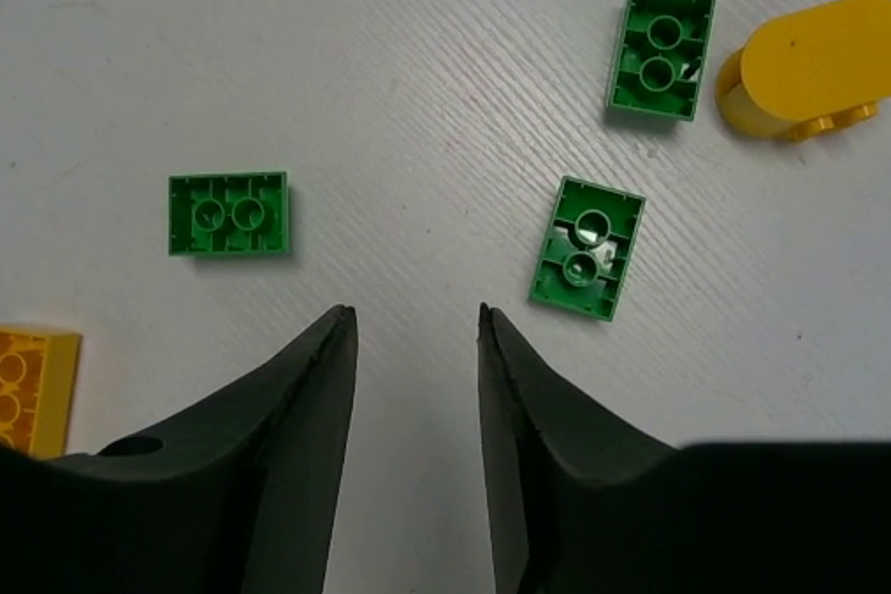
Tell me the actual length of the green brick located at (591, 236). (Unit: cm) Roughly is fine.

I make the green brick located at (591, 236) about 5 cm.

What width must the gripper clear to close on the green brick located at (591, 236)? (Unit: cm) Roughly is fine.

Probably around 3 cm.

Please report the distance between the lens and the green brick located at (591, 236). (Unit: cm) Roughly is fine.

The green brick located at (591, 236) sits about 26 cm away.

How far from the camera would you say the yellow block located at (25, 368) is? (Unit: cm) Roughly is fine.

The camera is 27 cm from the yellow block located at (25, 368).

